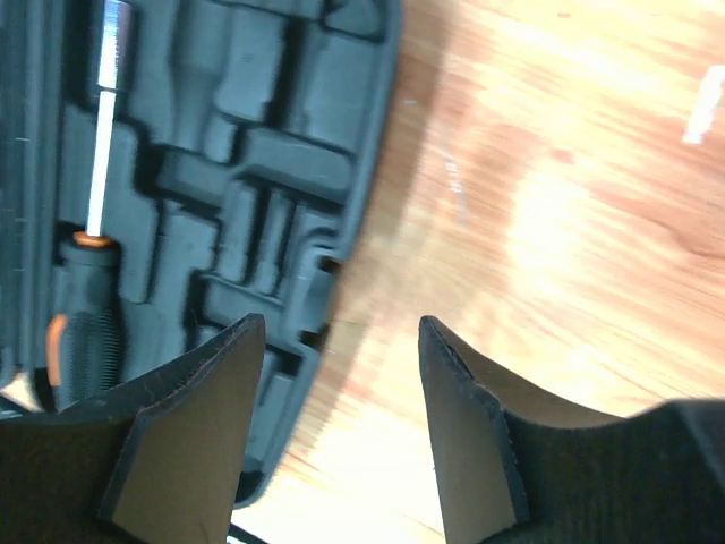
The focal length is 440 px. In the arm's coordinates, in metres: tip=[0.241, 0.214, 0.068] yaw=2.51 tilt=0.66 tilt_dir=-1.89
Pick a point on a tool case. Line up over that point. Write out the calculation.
Tool case: at (253, 102)
Going straight down, the gripper lands at: (373, 283)
Error right in the image ≈ -0.042 m
Error up in the image ≈ 0.076 m
Image right, in the arm's axes = (cos(yaw), sin(yaw)) = (cos(2.51), sin(2.51)) = (-0.807, 0.590)
Image up, in the arm's axes = (-sin(yaw), cos(yaw)) = (-0.590, -0.807)
Move = error right * image right + error up * image up = -0.042 * (-0.807, 0.590) + 0.076 * (-0.590, -0.807) = (-0.011, -0.086) m
Goal = tip + move = (0.241, 0.214) + (-0.011, -0.086) = (0.230, 0.128) m
Length of the move = sqrt((-0.011)^2 + (-0.086)^2) = 0.087 m
Lined up to begin with (within 0.02 m)? 0.087 >= 0.02, so no
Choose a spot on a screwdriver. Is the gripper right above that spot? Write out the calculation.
Screwdriver: at (84, 339)
Going straight down, the gripper lands at: (373, 283)
Error right in the image ≈ -0.136 m
Error up in the image ≈ -0.029 m
Image right, in the arm's axes = (cos(yaw), sin(yaw)) = (cos(2.51), sin(2.51)) = (-0.807, 0.590)
Image up, in the arm's axes = (-sin(yaw), cos(yaw)) = (-0.590, -0.807)
Move = error right * image right + error up * image up = -0.136 * (-0.807, 0.590) + (-0.029) * (-0.590, -0.807) = (0.127, -0.057) m
Goal = tip + move = (0.241, 0.214) + (0.127, -0.057) = (0.368, 0.157) m
Length of the move = sqrt(0.127^2 + (-0.057)^2) = 0.139 m
Lined up (within 0.02 m)? 0.139 >= 0.02, so no
